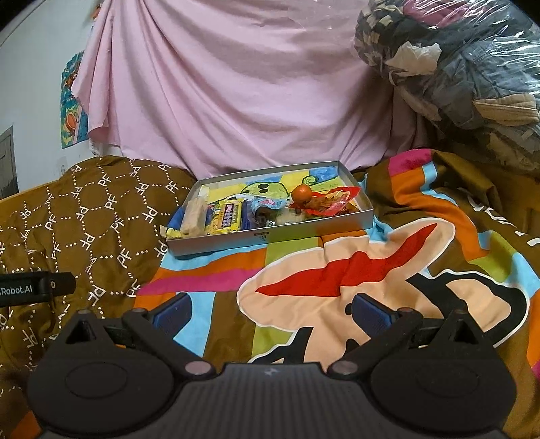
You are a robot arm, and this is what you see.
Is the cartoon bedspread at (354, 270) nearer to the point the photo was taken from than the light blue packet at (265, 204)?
yes
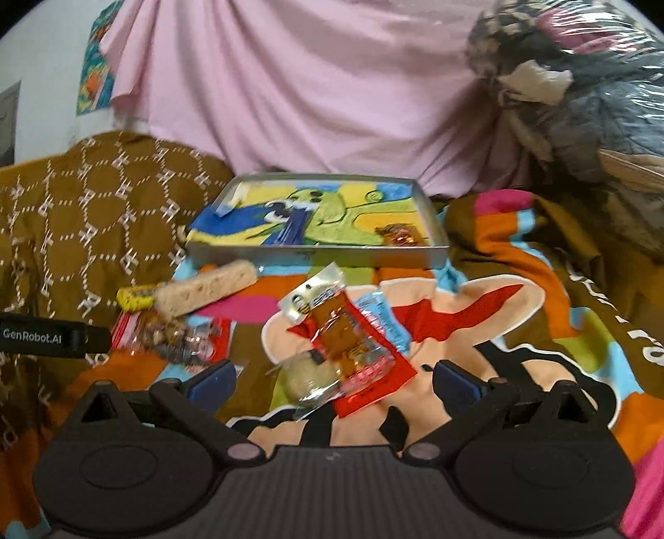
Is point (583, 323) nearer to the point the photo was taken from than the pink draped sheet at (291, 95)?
yes
